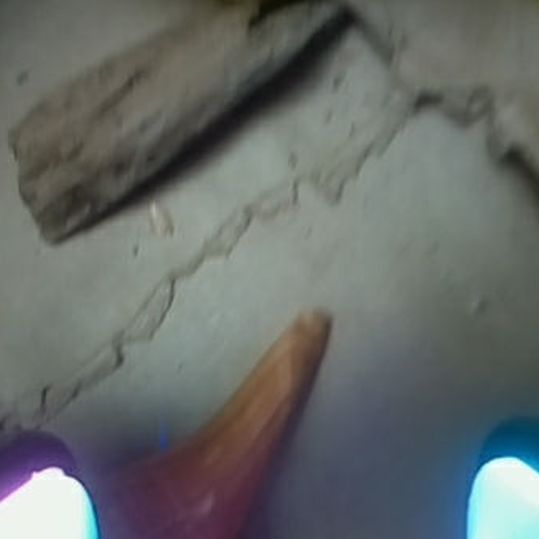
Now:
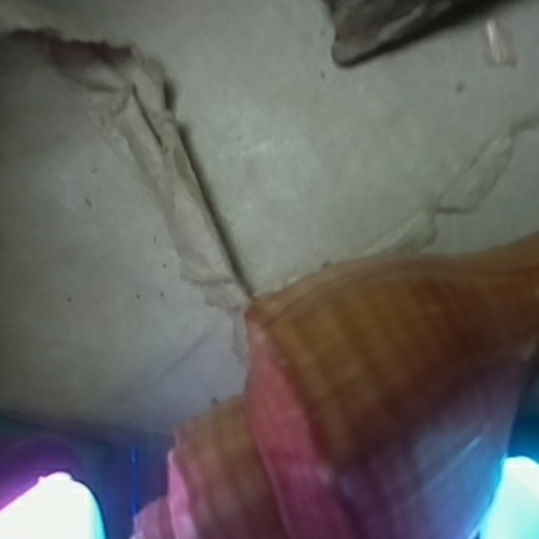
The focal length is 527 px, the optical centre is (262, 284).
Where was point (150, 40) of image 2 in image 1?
out of view
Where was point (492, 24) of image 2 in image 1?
[154, 204]
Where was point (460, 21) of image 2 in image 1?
[133, 202]
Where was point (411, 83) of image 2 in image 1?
[99, 252]
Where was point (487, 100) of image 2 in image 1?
[152, 261]
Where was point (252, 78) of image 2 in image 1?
out of view
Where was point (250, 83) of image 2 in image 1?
out of view
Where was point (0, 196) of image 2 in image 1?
out of view
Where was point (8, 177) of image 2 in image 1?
out of view
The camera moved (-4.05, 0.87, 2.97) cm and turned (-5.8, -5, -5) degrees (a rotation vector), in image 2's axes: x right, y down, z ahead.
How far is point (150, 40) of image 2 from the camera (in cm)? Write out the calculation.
In image 1: out of view, so can't triangulate
Depth by eye ≈ 7.3 cm
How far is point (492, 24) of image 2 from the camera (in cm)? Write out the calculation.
In image 1: (154, 204)
Lens distortion: too large to triangulate
Depth by eye ≈ 6.8 cm
